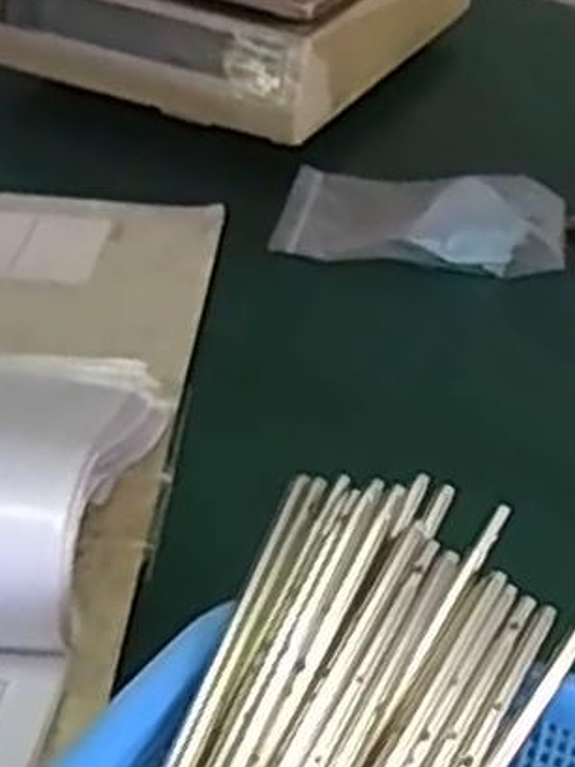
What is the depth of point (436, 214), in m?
0.803
